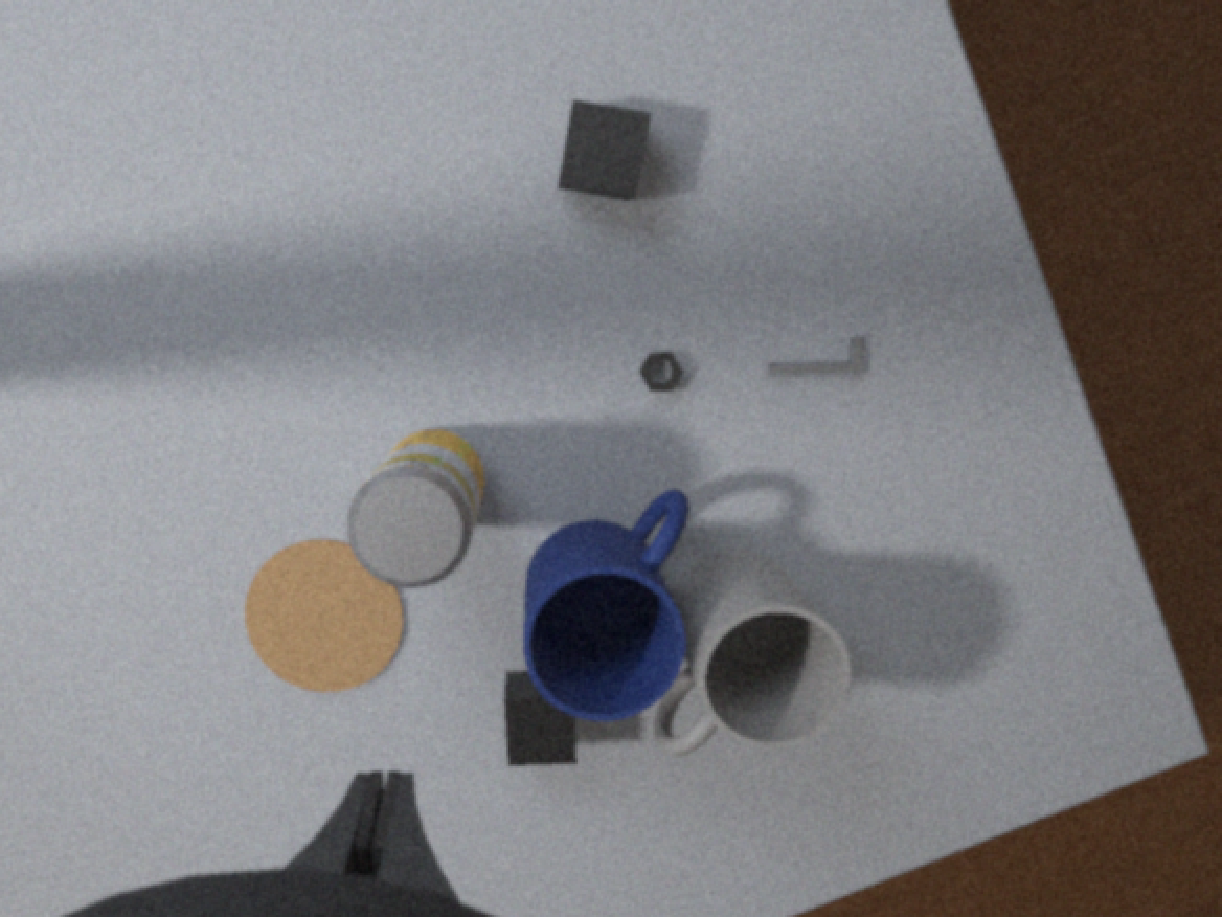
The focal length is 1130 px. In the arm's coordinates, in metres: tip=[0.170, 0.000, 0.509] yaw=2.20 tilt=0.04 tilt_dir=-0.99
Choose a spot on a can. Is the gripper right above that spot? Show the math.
Can: pixel (417, 509)
Where the gripper would land: (490, 436)
Gap right in the picture ≈ -0.025 m
Gap up in the picture ≈ -0.013 m
Picture right, in the arm's axes = (cos(yaw), sin(yaw)) = (cos(2.20), sin(2.20)) = (-0.589, 0.808)
Picture up, in the arm's axes = (-sin(yaw), cos(yaw)) = (-0.808, -0.589)
Move = gap right × picture right + gap up × picture up = -0.025 × (-0.589, 0.808) + (-0.013) × (-0.808, -0.589) = (0.025, -0.013) m
New position = tip + move = (0.170, 0.000) + (0.025, -0.013) = (0.195, -0.013) m
Distance to move = √(0.025² + (-0.013)²) = 0.028 m
Lined up (within 0.02 m)? 0.028 ≥ 0.02, so no
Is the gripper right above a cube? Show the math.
Cube: pixel (603, 149)
Where the gripper would land: (490, 436)
Gap right in the picture ≈ 0.053 m
Gap up in the picture ≈ 0.139 m
Picture right, in the arm's axes = (cos(yaw), sin(yaw)) = (cos(2.20), sin(2.20)) = (-0.589, 0.808)
Picture up, in the arm's axes = (-sin(yaw), cos(yaw)) = (-0.808, -0.589)
Move = gap right × picture right + gap up × picture up = 0.053 × (-0.589, 0.808) + 0.139 × (-0.808, -0.589) = (-0.144, -0.039) m
New position = tip + move = (0.170, 0.000) + (-0.144, -0.039) = (0.026, -0.039) m
Distance to move = √((-0.144)² + (-0.039)²) = 0.149 m
Lined up (within 0.02 m)? 0.149 ≥ 0.02, so no
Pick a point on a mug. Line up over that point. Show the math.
Mug: pixel (605, 618)
Where the gripper would land: (490, 436)
Gap right in the picture ≈ 0.063 m
Gap up in the picture ≈ -0.098 m
Picture right, in the arm's axes = (cos(yaw), sin(yaw)) = (cos(2.20), sin(2.20)) = (-0.589, 0.808)
Picture up, in the arm's axes = (-sin(yaw), cos(yaw)) = (-0.808, -0.589)
Move = gap right × picture right + gap up × picture up = 0.063 × (-0.589, 0.808) + (-0.098) × (-0.808, -0.589) = (0.042, 0.109) m
New position = tip + move = (0.170, 0.000) + (0.042, 0.109) = (0.212, 0.109) m
Distance to move = √(0.042² + 0.109²) = 0.117 m
Lined up before moving (within 0.02 m)? 0.117 ≥ 0.02, so no
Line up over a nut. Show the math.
Nut: pixel (674, 371)
Where the gripper would land: (490, 436)
Gap right in the picture ≈ 0.094 m
Gap up in the picture ≈ 0.036 m
Picture right, in the arm's axes = (cos(yaw), sin(yaw)) = (cos(2.20), sin(2.20)) = (-0.589, 0.808)
Picture up, in the arm's axes = (-sin(yaw), cos(yaw)) = (-0.808, -0.589)
Move = gap right × picture right + gap up × picture up = 0.094 × (-0.589, 0.808) + 0.036 × (-0.808, -0.589) = (-0.084, 0.055) m
New position = tip + move = (0.170, 0.000) + (-0.084, 0.055) = (0.086, 0.055) m
Distance to move = √((-0.084)² + 0.055²) = 0.100 m
Lined up before moving (within 0.02 m)? 0.100 ≥ 0.02, so no
